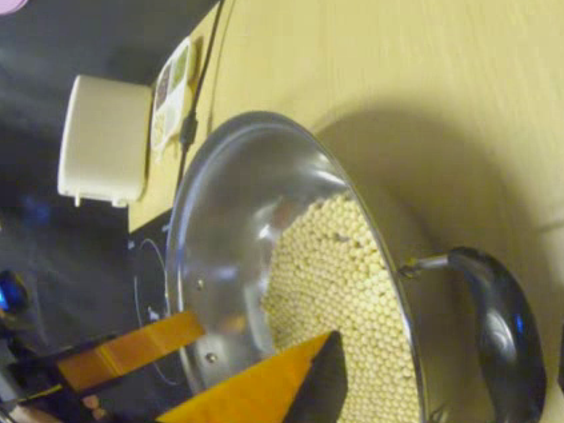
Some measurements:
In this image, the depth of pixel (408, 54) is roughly 24.3 centimeters.
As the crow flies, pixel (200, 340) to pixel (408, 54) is 31.5 centimeters.
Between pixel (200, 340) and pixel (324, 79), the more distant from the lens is pixel (200, 340).
